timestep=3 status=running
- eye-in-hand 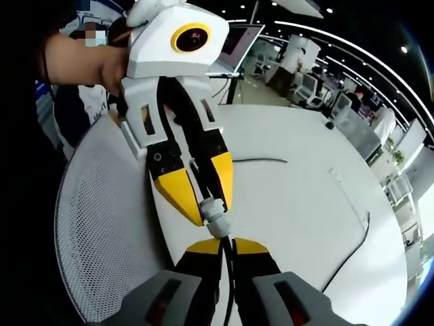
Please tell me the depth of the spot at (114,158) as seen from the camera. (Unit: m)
about 0.223 m
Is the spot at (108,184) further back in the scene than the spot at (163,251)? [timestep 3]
no
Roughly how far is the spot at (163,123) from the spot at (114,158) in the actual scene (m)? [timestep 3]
about 0.208 m
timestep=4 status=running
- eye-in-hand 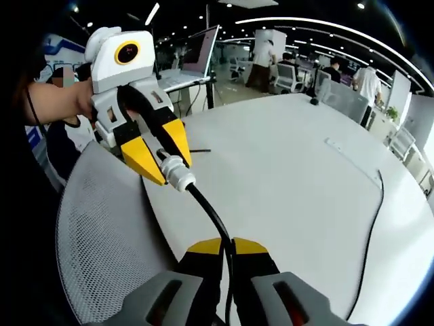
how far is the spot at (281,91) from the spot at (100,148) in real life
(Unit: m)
about 3.338 m
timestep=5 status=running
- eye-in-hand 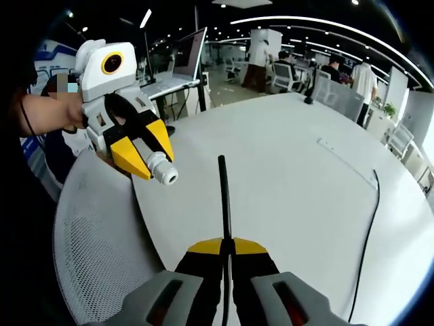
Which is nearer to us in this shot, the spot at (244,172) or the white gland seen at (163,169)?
the white gland seen at (163,169)
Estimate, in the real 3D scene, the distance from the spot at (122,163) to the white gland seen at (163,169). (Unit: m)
about 0.043 m
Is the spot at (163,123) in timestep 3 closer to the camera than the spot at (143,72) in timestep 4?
yes
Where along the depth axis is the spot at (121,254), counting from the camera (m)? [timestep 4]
about 0.152 m
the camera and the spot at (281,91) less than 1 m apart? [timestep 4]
no
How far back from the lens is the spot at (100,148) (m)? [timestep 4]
about 0.241 m
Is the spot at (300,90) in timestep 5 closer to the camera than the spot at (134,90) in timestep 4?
no
